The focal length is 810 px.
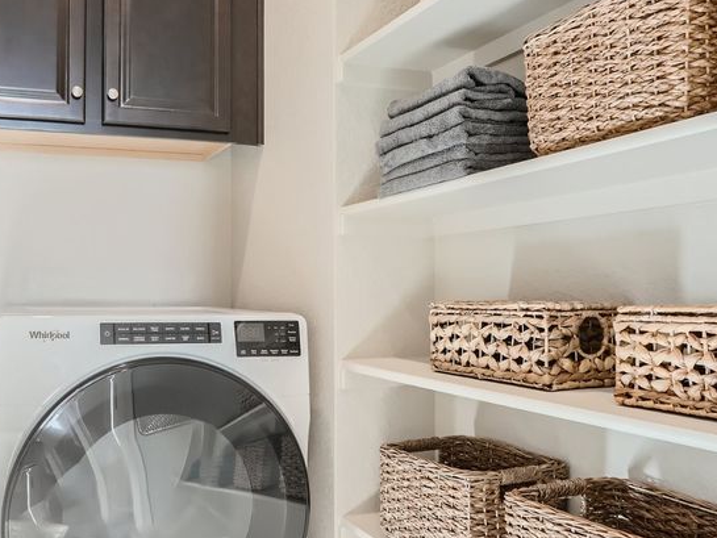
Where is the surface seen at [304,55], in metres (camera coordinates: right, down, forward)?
(-0.12, -0.47, 1.76)

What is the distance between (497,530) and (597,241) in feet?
1.60

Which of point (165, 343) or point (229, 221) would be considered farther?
point (229, 221)

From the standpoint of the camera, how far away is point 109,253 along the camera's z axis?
216cm

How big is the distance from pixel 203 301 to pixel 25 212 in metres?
0.53

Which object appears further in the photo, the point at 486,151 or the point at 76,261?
the point at 76,261

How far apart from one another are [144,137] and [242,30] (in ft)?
1.20

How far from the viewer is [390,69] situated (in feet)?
5.45

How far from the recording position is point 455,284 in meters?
1.67

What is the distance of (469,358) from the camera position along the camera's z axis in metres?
1.31

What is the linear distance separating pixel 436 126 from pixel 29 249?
1.25 meters

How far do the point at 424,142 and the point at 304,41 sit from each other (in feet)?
1.77

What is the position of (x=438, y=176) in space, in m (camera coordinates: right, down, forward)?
(0.13, -0.15, 1.34)

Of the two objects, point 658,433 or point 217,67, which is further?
point 217,67

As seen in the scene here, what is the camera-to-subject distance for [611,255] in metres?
1.30

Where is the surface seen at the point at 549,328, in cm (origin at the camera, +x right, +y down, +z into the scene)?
(26, 8, 115)

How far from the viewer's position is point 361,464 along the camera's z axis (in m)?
1.64

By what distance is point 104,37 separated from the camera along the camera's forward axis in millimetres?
1818

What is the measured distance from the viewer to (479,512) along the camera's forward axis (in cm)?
130

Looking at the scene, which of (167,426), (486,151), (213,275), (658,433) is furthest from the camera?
(213,275)

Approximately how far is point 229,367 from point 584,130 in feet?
2.80

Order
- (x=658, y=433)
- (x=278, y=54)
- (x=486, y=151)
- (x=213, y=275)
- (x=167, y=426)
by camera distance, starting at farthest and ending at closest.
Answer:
(x=213, y=275)
(x=278, y=54)
(x=167, y=426)
(x=486, y=151)
(x=658, y=433)

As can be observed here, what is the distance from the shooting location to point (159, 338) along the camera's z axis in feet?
5.12
